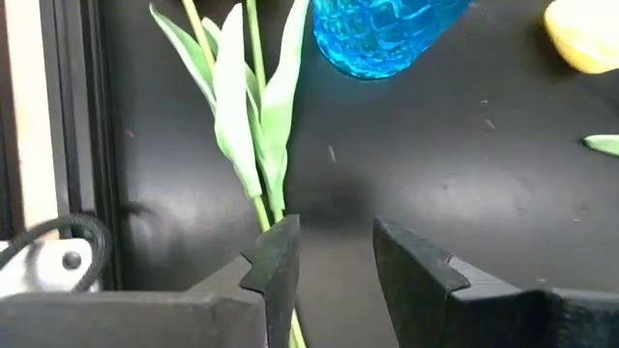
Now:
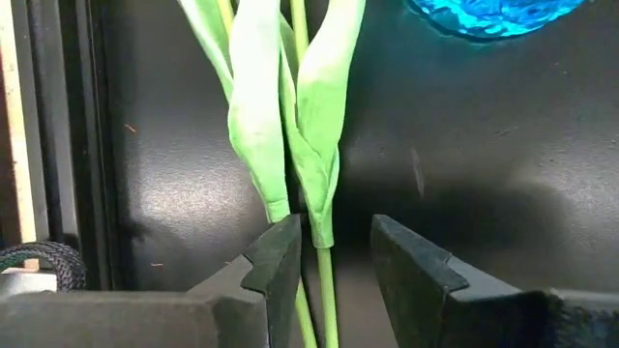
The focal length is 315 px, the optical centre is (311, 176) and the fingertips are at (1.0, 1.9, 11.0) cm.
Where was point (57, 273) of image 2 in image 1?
[94, 240]
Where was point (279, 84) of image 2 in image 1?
[247, 109]
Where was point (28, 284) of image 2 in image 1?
[59, 253]
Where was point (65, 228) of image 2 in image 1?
[84, 206]
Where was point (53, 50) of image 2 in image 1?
[76, 80]
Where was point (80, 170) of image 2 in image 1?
[95, 165]
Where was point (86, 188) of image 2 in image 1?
[98, 178]
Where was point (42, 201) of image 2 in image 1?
[65, 187]
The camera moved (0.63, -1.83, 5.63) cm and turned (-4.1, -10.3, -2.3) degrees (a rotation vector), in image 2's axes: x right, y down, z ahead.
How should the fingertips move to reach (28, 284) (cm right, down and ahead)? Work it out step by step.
Same point in image 1: (59, 253)
Lens distortion: small
With the camera's turn undone = (59, 253) rotated by (4.1, 10.3, 2.3) degrees = (141, 214)
Shift in x = 141 - 28 = 113 px
Pixels from centre = 141 - 311 = -170 px
Depth = (focal length * move right - pixels from centre * move ahead) / shift = (315 * 0.63 - (-170) * 5.63) / 113 = (198.45 - (-957.1)) / 113 = 1155.55 / 113 = 10.2 cm
Right of the camera ≈ -9.3 cm
Down from the camera ≈ 3.6 cm
From the fingertips = (right, down, depth) - fingertips = (-9.3, 3.6, 10.2) - (1.0, 1.9, 11.0) = (-10.3, 1.7, -0.8) cm
Between the fingers? no
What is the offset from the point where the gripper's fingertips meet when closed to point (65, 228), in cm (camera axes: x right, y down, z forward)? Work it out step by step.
Same point in image 1: (84, 206)
Lens distortion: small
With the camera's turn undone = (84, 206) rotated by (4.1, 10.3, 2.3) degrees = (161, 174)
Shift in x = 161 - 65 = 96 px
Pixels from centre = 161 - 311 = -150 px
Depth = (focal length * move right - pixels from centre * move ahead) / shift = (315 * 0.63 - (-150) * 5.63) / 96 = (198.45 - (-844.5)) / 96 = 1042.95 / 96 = 10.9 cm
Right of the camera ≈ -8.7 cm
Down from the camera ≈ 1.8 cm
From the fingertips = (right, down, depth) - fingertips = (-8.7, 1.8, 10.9) - (1.0, 1.9, 11.0) = (-9.7, -0.1, -0.1) cm
Between the fingers? no
